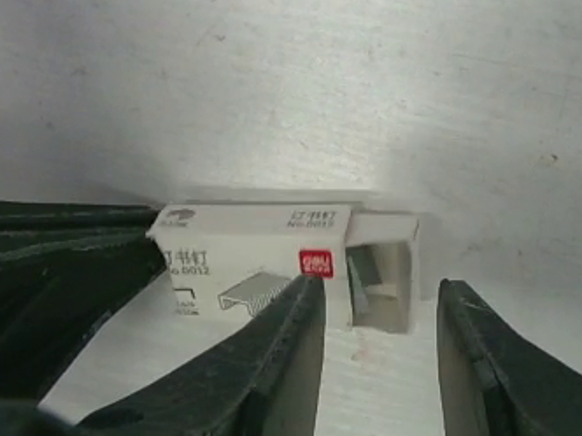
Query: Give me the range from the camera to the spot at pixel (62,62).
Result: roughly 7.9 inches
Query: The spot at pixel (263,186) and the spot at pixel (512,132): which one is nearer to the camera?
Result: the spot at pixel (512,132)
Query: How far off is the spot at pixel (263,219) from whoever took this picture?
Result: roughly 7.4 inches
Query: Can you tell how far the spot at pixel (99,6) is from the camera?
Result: roughly 7.6 inches
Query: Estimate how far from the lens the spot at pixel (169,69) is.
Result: roughly 7.5 inches
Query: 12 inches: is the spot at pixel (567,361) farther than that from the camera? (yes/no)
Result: no
